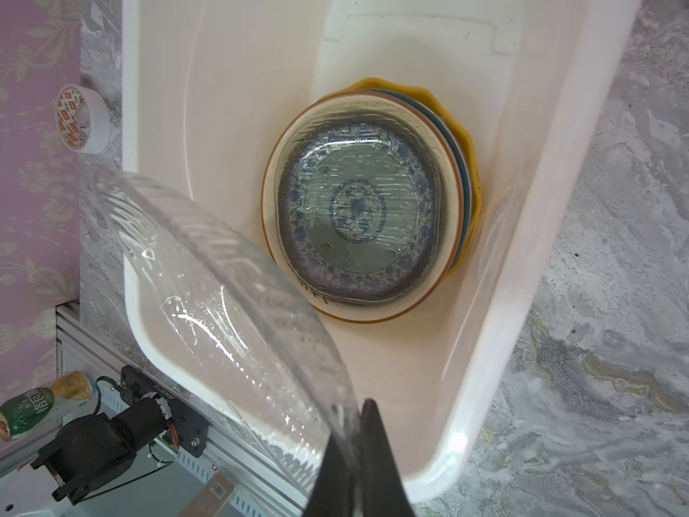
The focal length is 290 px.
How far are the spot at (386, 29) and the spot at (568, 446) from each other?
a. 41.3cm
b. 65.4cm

a.

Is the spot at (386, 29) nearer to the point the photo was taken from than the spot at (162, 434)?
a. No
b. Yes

b.

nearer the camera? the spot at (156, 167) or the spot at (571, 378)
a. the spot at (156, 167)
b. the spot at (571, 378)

a.

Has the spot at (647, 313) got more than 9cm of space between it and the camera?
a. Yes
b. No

a.

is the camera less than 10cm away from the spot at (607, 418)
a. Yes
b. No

b.

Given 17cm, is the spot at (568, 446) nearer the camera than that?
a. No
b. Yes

a.

